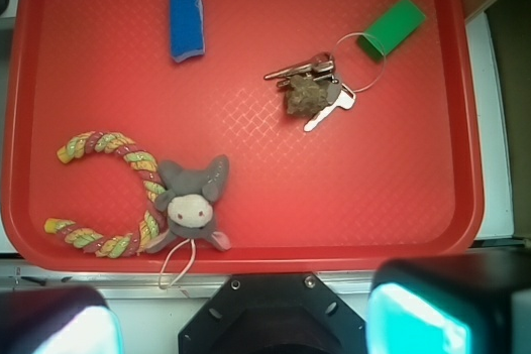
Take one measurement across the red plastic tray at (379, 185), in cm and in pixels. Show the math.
Actual span ≈ 41.1 cm
Edge pixels: (8, 104), (473, 104)
Apparent span = 473 − 8 = 465 px
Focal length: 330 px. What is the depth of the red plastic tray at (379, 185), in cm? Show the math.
Distance = focal length × actual span ÷ apparent span = 330 × 41.1 ÷ 465 = 29.2 cm
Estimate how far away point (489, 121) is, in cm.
31.8
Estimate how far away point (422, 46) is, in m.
0.309
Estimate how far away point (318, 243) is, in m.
0.286
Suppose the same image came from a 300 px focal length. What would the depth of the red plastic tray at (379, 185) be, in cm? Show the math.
Distance = focal length × actual span ÷ apparent span = 300 × 41.1 ÷ 465 = 26.5 cm
